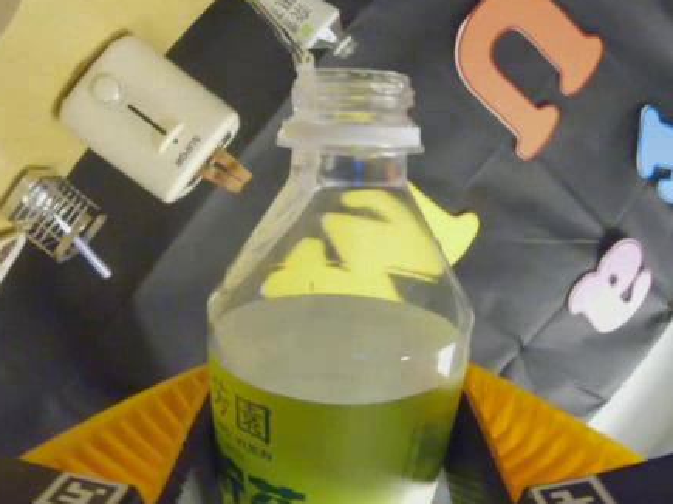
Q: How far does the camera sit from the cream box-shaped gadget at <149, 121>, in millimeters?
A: Depth: 486 mm.
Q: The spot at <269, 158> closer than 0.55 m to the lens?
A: no
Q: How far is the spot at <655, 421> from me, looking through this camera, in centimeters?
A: 132.3 cm from the camera.
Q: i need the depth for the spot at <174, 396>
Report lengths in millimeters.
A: Maybe 127 mm.
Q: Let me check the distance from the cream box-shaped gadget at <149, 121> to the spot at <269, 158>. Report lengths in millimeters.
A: About 352 mm apart.
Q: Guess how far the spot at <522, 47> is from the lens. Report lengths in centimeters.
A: Roughly 85.5 cm.
